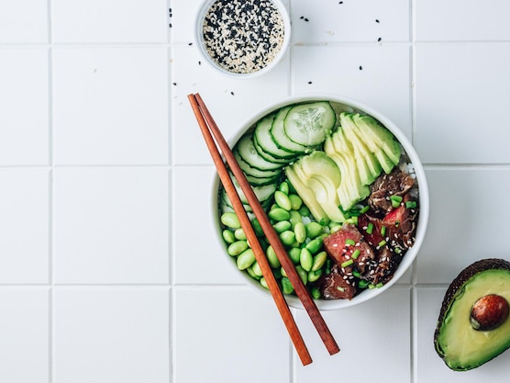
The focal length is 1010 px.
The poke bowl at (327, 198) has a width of 17 cm.
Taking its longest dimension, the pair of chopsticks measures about 23 cm.
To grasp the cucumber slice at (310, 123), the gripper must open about 4 cm.
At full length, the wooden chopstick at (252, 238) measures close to 23 cm.
